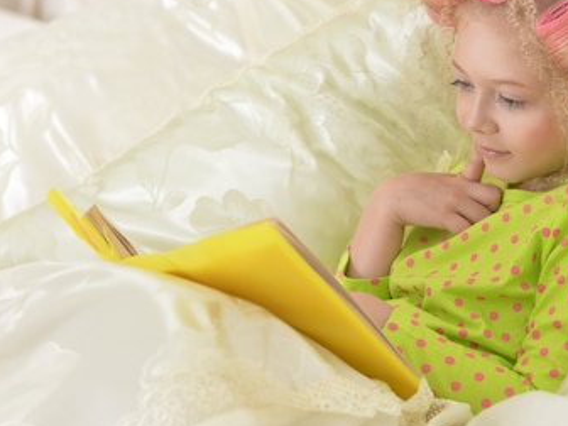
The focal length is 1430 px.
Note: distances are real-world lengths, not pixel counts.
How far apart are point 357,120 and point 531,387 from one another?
46cm

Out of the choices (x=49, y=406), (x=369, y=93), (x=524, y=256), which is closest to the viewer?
(x=49, y=406)

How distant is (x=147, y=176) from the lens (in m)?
1.66

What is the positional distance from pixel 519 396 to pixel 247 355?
23cm

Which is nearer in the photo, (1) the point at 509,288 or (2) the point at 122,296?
(2) the point at 122,296

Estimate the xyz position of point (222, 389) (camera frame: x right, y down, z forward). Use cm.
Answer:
(-5, 14, 111)

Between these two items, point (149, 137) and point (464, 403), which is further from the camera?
point (149, 137)

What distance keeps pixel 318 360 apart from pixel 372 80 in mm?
569

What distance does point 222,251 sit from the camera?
3.71 ft

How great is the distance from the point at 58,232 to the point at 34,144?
0.73 feet

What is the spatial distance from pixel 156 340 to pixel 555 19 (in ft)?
1.61

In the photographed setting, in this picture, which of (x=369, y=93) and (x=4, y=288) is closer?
(x=4, y=288)

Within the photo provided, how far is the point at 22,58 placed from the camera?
1.88 m

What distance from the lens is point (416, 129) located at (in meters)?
1.65

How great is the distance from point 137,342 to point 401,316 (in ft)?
1.18

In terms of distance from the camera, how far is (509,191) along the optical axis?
1465 mm

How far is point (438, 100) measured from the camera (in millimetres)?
1641

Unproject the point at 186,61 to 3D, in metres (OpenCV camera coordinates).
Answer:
(-0.13, -0.20, 1.85)

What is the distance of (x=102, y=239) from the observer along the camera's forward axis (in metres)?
1.28

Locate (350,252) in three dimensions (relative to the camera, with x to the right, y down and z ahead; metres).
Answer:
(0.07, 0.04, 1.59)

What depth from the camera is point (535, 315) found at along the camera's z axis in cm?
135

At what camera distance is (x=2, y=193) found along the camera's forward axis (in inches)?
72.2

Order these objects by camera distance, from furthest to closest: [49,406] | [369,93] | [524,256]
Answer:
[369,93] → [524,256] → [49,406]
